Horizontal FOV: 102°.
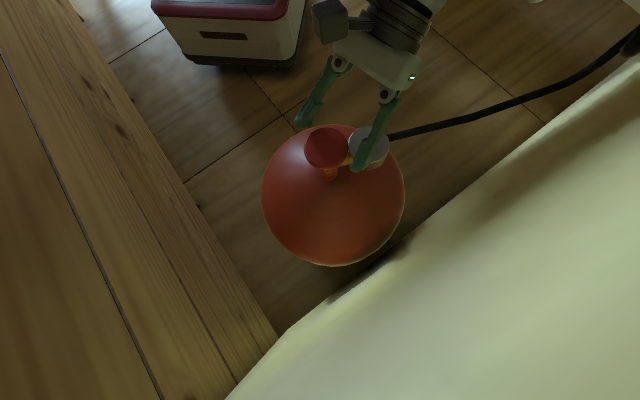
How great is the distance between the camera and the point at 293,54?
32.19 inches

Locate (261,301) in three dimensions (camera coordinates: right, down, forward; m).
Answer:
(-0.160, 0.277, 0.716)

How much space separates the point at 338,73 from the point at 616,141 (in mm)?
240

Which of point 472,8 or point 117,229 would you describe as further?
point 472,8

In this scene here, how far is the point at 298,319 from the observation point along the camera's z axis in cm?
69.7

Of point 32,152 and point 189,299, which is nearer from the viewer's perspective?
point 32,152

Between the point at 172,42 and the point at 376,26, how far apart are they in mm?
1051

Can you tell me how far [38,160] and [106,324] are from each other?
0.220m

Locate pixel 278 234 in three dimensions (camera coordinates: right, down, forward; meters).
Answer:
(-0.078, 0.065, 0.492)

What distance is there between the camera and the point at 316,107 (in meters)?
0.330

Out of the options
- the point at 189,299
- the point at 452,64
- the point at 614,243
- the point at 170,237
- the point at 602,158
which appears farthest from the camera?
the point at 452,64

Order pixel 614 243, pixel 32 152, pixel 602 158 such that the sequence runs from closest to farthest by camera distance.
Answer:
1. pixel 614 243
2. pixel 602 158
3. pixel 32 152

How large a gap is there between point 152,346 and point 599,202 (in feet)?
1.208

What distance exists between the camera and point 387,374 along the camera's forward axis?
0.085 meters

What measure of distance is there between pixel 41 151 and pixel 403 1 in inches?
17.47

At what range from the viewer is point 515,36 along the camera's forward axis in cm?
87.3

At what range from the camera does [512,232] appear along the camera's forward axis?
0.123 m

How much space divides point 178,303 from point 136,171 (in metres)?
0.307

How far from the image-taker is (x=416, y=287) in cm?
15.6

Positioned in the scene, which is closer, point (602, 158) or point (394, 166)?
point (602, 158)

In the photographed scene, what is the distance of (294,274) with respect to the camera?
2.387ft

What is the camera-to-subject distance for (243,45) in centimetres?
77.8

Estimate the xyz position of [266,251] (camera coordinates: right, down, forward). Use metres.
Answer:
(-0.153, 0.147, 0.750)
